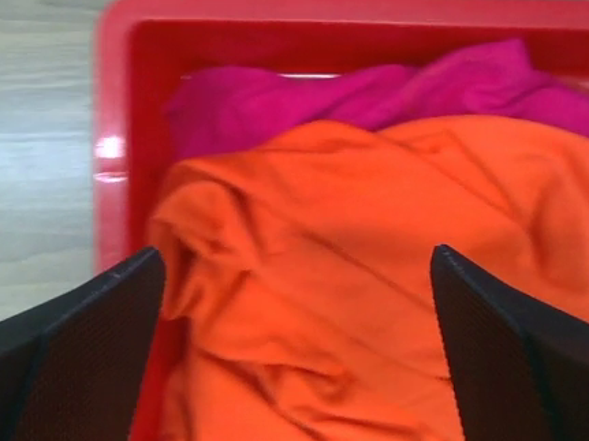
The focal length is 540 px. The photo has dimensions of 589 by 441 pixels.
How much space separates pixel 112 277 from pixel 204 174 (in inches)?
4.97

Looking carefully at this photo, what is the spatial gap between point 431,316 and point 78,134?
0.209m

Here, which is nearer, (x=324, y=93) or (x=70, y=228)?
(x=324, y=93)

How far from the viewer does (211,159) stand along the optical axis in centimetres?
24.6

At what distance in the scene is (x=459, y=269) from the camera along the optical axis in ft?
0.405

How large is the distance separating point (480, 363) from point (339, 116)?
17.1cm

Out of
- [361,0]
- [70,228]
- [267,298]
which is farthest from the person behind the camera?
[70,228]

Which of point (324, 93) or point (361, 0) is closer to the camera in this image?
point (361, 0)

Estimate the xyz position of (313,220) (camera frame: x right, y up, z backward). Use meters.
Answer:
(0.009, 0.000, -0.235)

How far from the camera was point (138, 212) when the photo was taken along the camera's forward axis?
231 mm

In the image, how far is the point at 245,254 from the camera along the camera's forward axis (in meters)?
0.238

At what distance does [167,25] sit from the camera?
0.713 feet

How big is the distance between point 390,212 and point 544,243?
0.066m

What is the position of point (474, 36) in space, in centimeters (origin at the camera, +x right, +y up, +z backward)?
(7.7, 7.9, -22.2)

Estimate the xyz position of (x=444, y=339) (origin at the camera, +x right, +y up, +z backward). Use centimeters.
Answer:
(3.8, -3.0, -13.6)

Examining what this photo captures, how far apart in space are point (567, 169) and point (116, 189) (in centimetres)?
18.9

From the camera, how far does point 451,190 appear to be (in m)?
0.230

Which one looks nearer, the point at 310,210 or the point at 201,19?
the point at 201,19

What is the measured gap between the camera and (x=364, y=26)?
218mm

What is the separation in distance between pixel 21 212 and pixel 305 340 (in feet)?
0.568

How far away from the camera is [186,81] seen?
0.280m

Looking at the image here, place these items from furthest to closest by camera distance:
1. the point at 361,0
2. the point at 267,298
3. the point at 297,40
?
the point at 267,298
the point at 297,40
the point at 361,0

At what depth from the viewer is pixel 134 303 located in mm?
128
